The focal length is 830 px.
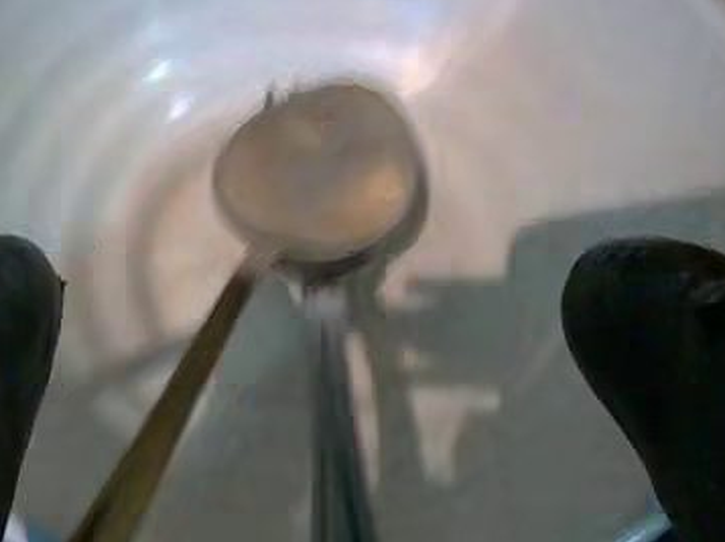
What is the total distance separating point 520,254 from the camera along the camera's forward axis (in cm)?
16.5

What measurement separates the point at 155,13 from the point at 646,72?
0.311ft

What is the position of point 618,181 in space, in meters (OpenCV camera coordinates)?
(0.046, -0.017, 0.156)

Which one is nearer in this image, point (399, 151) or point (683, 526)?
point (683, 526)

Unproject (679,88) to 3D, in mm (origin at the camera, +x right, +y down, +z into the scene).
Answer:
(54, -32, 147)

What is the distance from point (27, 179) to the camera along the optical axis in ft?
0.50

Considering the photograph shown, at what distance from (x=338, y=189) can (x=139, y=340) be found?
0.05 m

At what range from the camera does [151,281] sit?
16.5 cm

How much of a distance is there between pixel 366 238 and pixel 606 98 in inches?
2.05

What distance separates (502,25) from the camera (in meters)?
0.17

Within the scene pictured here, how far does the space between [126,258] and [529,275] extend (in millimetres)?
80

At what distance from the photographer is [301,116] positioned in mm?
164

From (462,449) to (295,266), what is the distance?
0.05 m

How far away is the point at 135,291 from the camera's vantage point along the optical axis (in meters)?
0.16

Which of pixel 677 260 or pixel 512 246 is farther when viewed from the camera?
pixel 512 246

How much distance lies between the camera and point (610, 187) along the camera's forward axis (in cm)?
15.7

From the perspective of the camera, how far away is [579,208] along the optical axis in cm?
16.0

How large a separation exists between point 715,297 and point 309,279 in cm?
9.1

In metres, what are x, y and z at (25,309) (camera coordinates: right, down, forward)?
(-0.037, 0.004, 0.087)

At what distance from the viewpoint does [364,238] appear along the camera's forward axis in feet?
0.51
